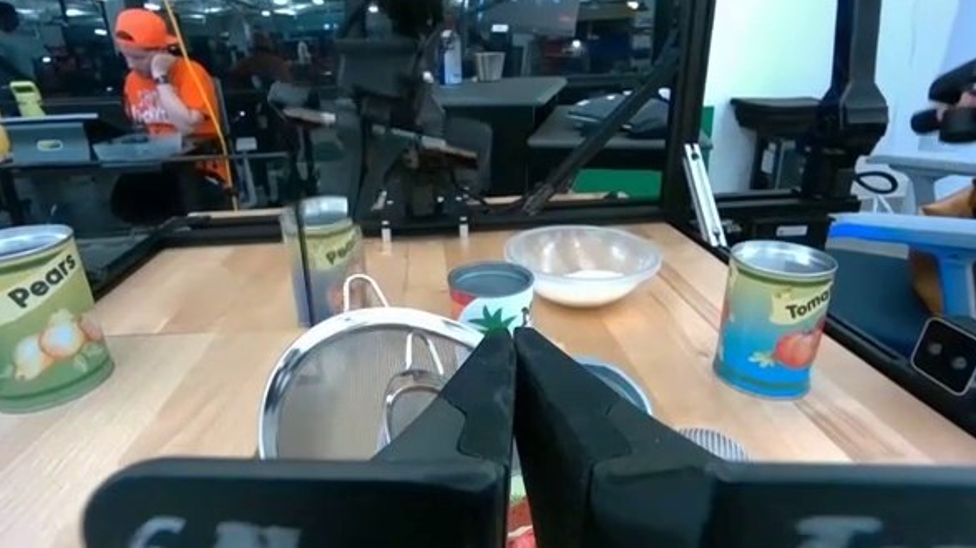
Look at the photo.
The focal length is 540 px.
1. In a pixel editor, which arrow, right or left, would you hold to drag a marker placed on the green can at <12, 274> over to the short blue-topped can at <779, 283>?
right
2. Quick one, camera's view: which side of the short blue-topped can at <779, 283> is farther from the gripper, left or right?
right
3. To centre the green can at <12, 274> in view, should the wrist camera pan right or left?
left
